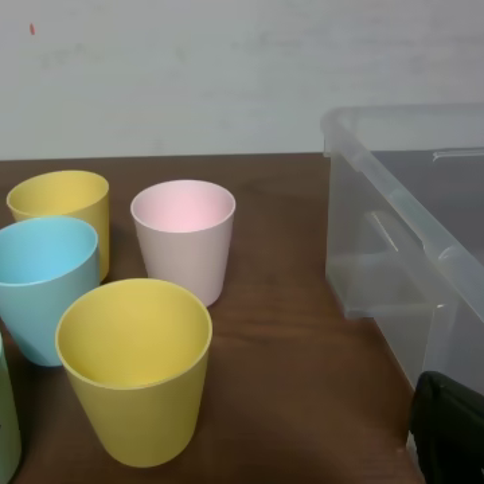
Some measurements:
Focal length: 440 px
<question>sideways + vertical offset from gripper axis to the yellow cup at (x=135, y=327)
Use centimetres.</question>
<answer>left: 3.3 and down: 8.2</answer>
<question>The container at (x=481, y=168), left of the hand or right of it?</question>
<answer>right</answer>
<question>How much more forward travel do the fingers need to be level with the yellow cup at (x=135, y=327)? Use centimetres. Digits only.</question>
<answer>13.4</answer>
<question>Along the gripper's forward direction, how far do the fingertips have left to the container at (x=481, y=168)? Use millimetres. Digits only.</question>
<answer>276</answer>
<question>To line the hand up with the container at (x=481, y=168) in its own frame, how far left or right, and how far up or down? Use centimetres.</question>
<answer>right: 23.7 and down: 2.9</answer>
